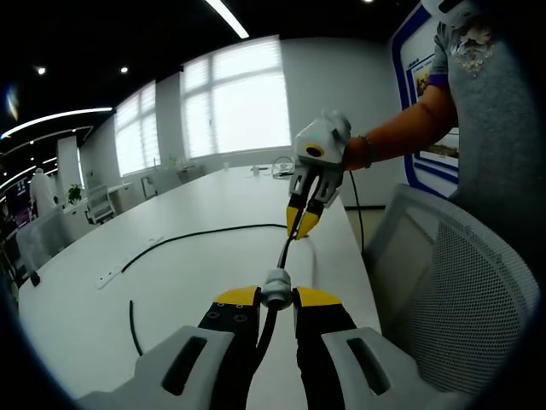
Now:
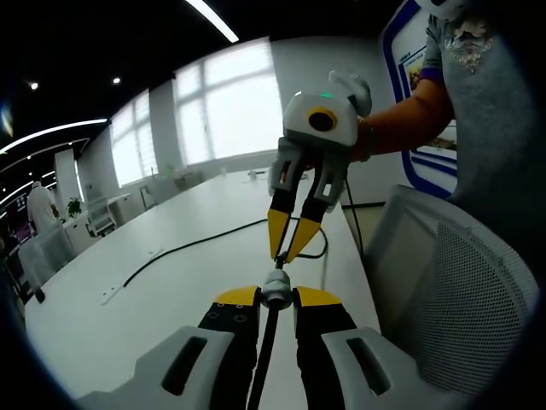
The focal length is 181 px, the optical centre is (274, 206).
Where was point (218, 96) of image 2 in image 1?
[225, 90]
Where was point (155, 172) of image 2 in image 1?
[157, 163]
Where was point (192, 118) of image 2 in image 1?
[197, 111]
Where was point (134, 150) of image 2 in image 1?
[137, 140]
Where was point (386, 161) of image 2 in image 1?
[388, 165]
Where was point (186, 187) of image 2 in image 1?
[188, 179]
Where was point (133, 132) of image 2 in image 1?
[138, 122]
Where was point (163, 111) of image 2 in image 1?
[169, 103]
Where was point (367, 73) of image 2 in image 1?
[375, 78]
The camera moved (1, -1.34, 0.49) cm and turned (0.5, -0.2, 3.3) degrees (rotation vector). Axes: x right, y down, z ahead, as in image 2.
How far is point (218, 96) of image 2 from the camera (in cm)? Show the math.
Match in image 1: (225, 90)
Lens distortion: too large to triangulate
Estimated depth ≈ 242.4 cm
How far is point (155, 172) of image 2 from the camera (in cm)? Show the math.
Match in image 1: (157, 163)
Lens distortion: too large to triangulate
Estimated depth ≈ 314.6 cm
